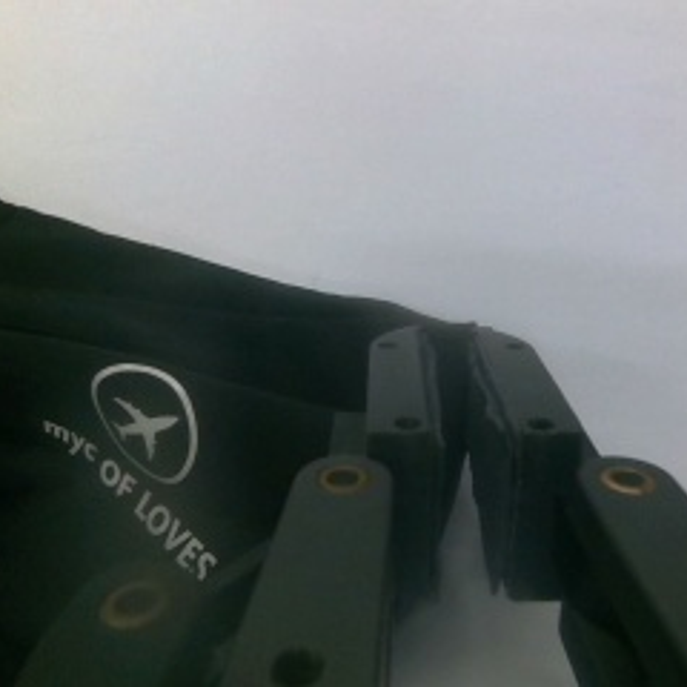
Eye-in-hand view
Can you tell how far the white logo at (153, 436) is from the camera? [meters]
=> About 0.11 meters.
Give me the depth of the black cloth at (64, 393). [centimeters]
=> It's 12 centimeters away.
